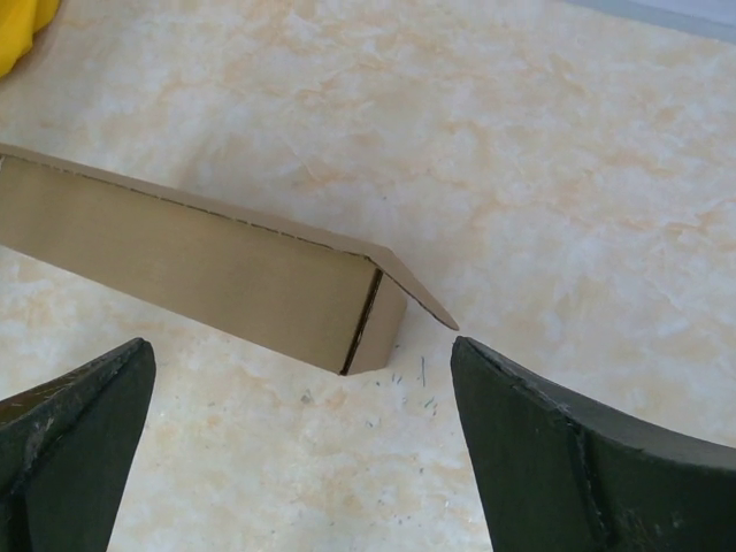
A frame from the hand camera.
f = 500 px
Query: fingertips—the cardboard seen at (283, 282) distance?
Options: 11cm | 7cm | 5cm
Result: 11cm
